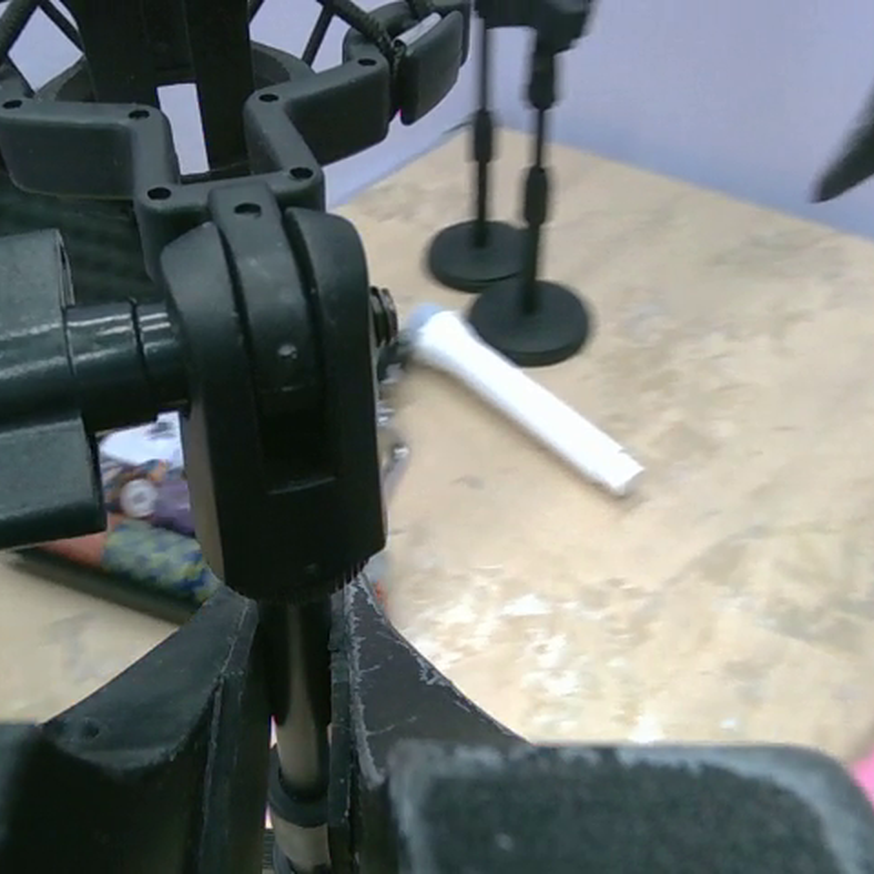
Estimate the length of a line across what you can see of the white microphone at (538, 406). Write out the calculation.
True size ≈ 22.2 cm
Edges: (410, 319), (639, 475)
Size in the image = sqrt((639 - 410)^2 + (475 - 319)^2) = 277 px
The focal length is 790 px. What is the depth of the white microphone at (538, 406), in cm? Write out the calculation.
Depth = focal length * true size / size in the image = 790 * 22.2 / 277 = 63.3 cm
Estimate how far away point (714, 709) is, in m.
0.444
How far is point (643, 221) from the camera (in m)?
0.788
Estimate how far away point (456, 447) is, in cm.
60.4
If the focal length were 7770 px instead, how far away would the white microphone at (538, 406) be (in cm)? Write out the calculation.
Depth = focal length * true size / size in the image = 7770 * 22.2 / 277 = 622.7 cm
